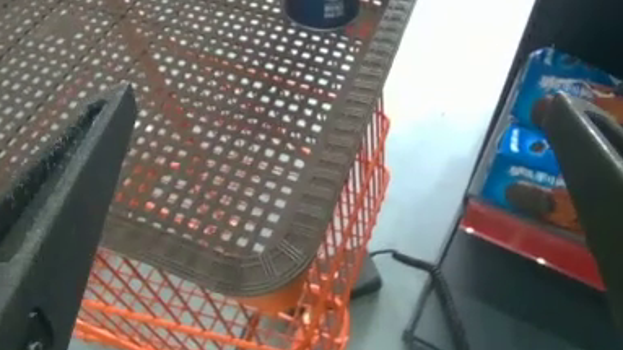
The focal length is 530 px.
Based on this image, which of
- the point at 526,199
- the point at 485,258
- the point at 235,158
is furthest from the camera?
the point at 485,258

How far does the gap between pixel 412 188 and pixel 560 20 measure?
0.533 meters

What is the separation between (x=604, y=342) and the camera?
92.0 centimetres

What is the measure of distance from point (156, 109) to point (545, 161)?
0.399m

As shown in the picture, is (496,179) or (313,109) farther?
(496,179)

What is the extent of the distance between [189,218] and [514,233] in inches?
17.10

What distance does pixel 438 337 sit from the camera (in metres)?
0.936

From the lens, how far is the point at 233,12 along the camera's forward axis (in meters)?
0.447

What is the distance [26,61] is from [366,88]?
0.961ft

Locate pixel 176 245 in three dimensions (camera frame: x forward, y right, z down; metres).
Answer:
(0.237, -0.060, 0.031)

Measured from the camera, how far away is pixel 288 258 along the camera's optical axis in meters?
0.231

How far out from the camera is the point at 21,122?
0.377m

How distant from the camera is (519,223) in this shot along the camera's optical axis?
61.8cm

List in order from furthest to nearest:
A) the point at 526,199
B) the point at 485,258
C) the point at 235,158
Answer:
the point at 485,258 > the point at 526,199 > the point at 235,158

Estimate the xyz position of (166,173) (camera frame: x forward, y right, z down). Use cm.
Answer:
(35.1, -9.6, -0.1)

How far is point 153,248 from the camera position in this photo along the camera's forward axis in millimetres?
236

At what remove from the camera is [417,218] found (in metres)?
1.161

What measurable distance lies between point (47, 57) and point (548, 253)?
553mm

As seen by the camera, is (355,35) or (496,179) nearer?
(355,35)

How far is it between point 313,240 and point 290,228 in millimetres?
11

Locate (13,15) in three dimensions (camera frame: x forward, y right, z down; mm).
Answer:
(448, -261, -140)

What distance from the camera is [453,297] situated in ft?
3.172

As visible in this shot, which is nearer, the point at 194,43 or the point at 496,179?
the point at 194,43
